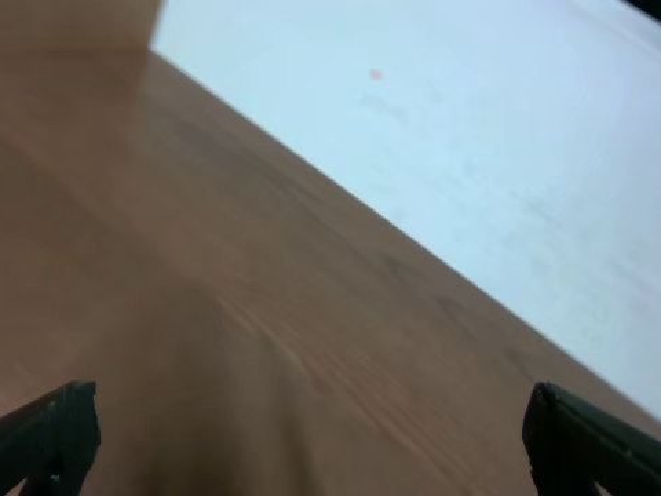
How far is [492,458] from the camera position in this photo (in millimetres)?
437

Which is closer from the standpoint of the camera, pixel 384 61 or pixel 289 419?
pixel 289 419

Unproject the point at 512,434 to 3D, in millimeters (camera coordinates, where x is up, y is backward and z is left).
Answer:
(-195, -477, -190)

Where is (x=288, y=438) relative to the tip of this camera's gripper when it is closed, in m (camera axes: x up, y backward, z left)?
(-0.113, -0.247, 0.026)

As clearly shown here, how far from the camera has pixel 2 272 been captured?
319mm

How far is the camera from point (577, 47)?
521 millimetres

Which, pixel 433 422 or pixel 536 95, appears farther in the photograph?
pixel 536 95

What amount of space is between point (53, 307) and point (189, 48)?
1.728 feet

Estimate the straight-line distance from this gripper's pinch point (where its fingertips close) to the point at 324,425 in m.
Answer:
0.29

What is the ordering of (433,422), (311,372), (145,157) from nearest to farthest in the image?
(311,372)
(433,422)
(145,157)

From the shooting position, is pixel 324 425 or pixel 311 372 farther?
pixel 311 372

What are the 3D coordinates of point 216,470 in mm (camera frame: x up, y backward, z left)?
(-151, -298, 77)

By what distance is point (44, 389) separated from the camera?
0.28m

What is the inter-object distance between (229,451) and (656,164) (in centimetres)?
55.8

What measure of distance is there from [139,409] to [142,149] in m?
0.33

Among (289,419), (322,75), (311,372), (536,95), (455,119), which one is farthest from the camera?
(322,75)

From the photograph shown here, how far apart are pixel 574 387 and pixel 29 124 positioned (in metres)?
0.73

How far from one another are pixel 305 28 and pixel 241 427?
530mm

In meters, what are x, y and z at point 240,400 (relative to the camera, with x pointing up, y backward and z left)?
(-0.119, -0.346, 0.071)

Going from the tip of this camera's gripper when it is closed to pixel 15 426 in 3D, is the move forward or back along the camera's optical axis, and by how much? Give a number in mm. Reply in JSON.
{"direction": "back", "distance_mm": 24}

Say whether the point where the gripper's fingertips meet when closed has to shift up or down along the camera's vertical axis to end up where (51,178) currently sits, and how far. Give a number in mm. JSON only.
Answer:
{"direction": "up", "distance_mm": 101}

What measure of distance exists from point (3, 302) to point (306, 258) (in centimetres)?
29.9

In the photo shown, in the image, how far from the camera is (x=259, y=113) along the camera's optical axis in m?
0.70

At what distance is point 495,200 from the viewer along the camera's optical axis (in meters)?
0.62

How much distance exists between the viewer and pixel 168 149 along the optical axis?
21.30 inches

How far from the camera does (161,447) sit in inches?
11.43

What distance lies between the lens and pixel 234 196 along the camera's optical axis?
0.54 metres
